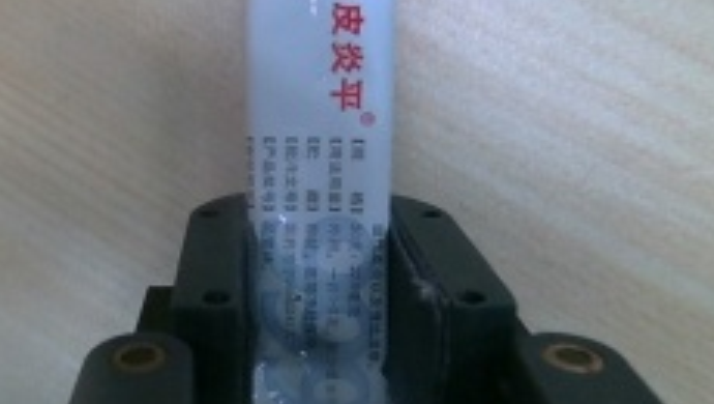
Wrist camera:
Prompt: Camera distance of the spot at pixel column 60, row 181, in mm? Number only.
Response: 107

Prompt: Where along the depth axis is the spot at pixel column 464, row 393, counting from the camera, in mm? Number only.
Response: 76

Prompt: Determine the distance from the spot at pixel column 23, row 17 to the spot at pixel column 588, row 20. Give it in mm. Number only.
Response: 87

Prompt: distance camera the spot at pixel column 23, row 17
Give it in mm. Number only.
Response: 102

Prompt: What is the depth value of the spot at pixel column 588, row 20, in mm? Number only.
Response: 107

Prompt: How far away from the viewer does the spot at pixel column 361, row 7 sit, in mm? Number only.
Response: 80

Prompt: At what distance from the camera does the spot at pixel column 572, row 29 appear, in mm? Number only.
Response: 107

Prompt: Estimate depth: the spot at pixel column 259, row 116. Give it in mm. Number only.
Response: 82

